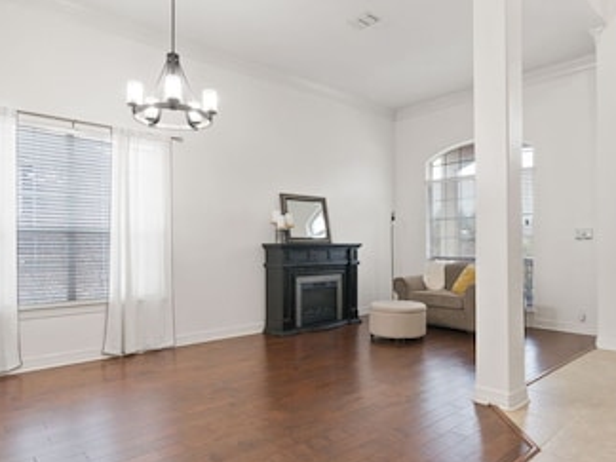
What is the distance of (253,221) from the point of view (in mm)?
5849

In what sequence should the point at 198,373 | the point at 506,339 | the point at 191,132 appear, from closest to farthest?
the point at 506,339
the point at 198,373
the point at 191,132

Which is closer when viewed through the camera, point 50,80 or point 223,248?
point 50,80

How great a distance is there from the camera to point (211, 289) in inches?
213

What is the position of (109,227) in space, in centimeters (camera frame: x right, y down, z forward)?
(-199, -3, 467)

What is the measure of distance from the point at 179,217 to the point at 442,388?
3321 mm

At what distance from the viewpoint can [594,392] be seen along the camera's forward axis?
10.8 feet

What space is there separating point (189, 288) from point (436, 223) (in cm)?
409

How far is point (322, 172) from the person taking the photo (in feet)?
22.0

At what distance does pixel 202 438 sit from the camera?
2.68 m

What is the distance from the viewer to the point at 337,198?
272 inches

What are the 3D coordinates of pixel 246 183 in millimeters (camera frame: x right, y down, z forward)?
(-759, -594, 5768)

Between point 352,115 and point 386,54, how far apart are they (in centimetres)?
162

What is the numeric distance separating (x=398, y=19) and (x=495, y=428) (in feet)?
13.2

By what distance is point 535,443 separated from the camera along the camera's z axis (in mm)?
2474

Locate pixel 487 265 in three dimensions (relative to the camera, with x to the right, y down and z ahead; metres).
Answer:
(1.26, 0.24, 3.09)

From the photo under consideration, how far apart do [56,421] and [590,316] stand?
5692mm

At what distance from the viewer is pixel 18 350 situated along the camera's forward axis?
4046mm

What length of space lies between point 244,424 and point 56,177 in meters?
3.05

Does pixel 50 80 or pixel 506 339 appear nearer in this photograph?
pixel 506 339

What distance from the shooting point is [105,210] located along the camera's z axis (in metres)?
4.69

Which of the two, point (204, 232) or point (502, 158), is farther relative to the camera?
point (204, 232)

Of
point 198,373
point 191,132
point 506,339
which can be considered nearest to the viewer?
point 506,339
